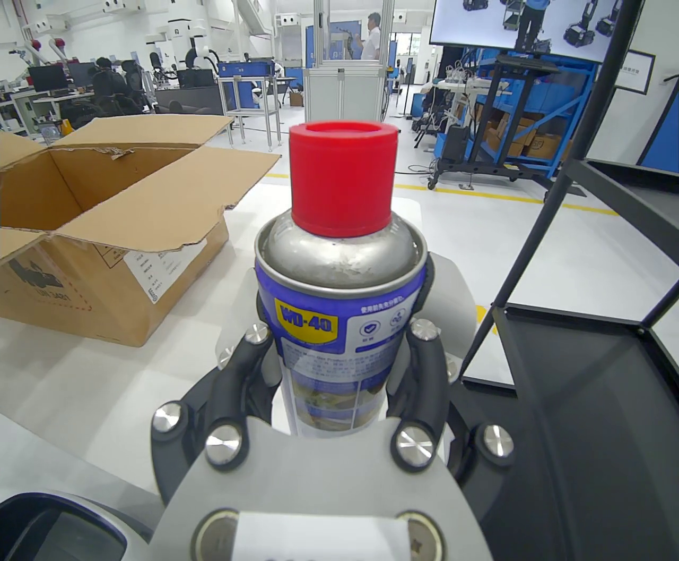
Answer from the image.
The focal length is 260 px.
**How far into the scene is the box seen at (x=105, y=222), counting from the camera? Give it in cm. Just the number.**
19.8

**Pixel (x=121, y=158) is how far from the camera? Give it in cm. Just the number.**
37.8

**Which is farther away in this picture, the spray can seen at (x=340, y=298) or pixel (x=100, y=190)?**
pixel (x=100, y=190)

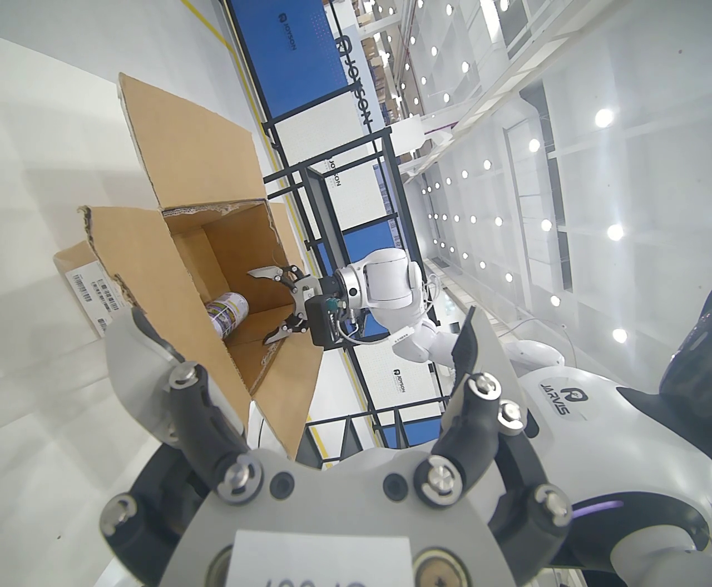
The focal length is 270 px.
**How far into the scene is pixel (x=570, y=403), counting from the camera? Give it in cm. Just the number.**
37.0

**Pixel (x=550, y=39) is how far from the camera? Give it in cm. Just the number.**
296.5

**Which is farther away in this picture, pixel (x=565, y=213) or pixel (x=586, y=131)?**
pixel (x=565, y=213)

